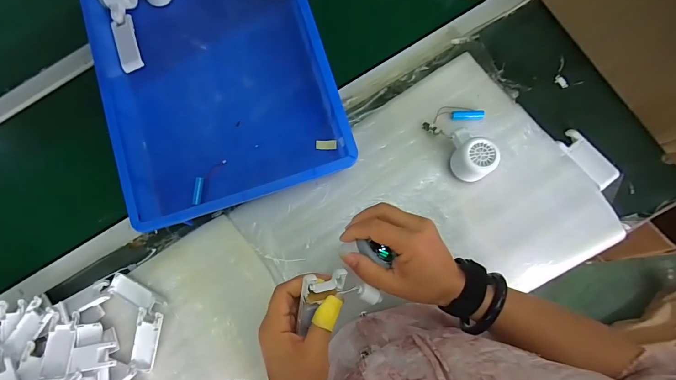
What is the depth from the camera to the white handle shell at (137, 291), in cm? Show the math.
Opposite edges: (110, 280), (162, 312)
True size across the view ≈ 10.4 cm
Apparent size = √((162 − 110)² + (312 − 280)²) = 61 px
Focal length ≈ 340 px
Depth = focal length × true size ÷ apparent size = 340 × 10.4 ÷ 61 = 58.0 cm
